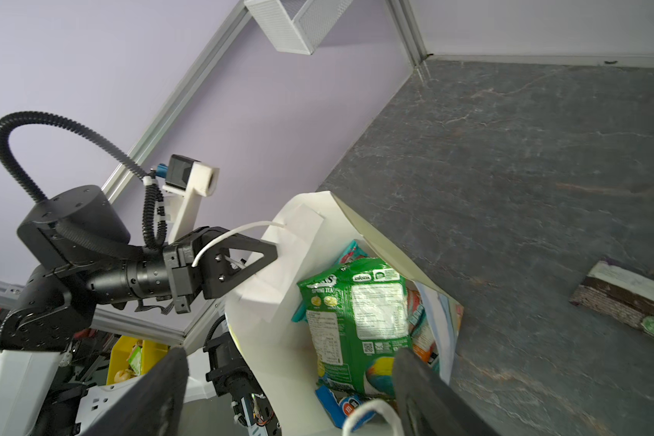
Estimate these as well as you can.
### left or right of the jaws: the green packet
right

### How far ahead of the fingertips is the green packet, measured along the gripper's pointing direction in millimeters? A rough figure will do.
158 millimetres

